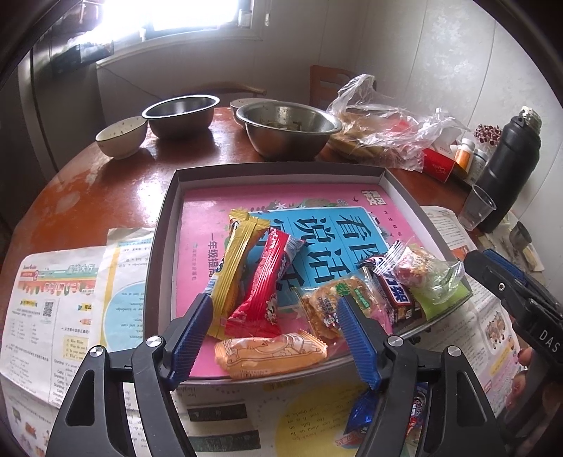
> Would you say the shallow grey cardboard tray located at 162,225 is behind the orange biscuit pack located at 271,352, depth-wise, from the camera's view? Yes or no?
Yes
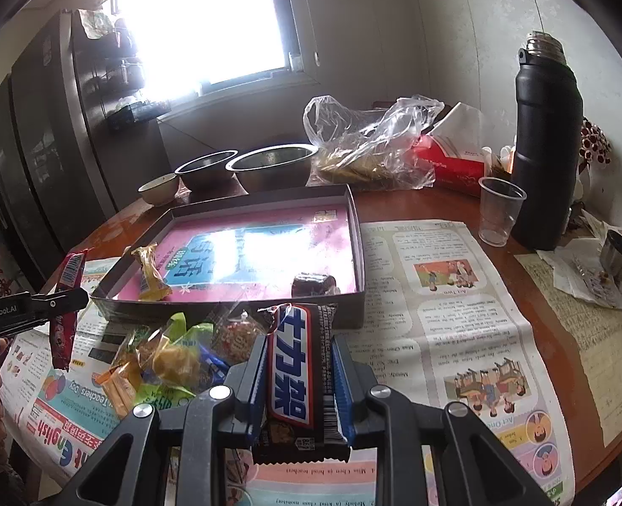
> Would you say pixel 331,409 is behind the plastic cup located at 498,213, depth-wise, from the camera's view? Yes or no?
No
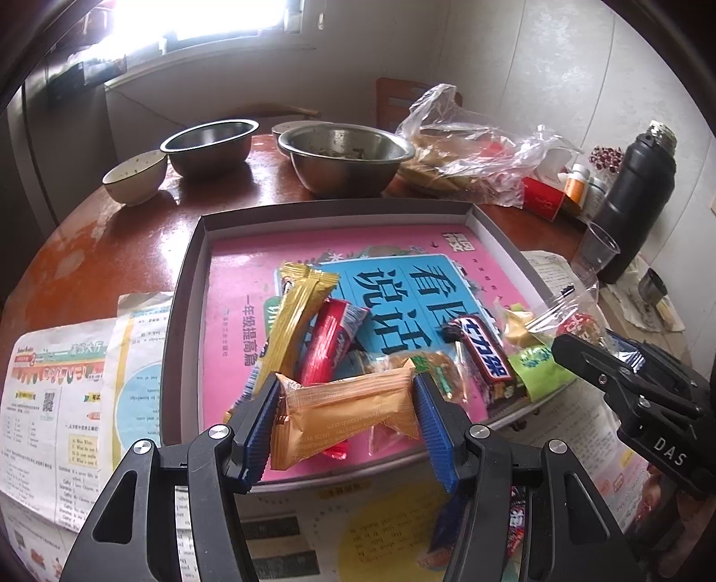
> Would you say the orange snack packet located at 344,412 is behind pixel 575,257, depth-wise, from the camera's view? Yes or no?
No
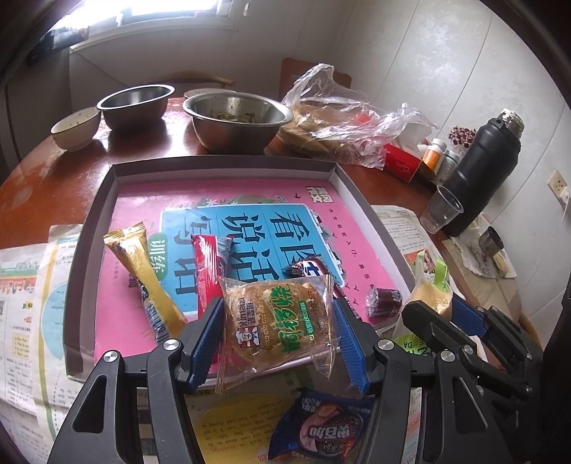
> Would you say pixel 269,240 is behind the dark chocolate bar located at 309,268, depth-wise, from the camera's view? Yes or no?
Yes
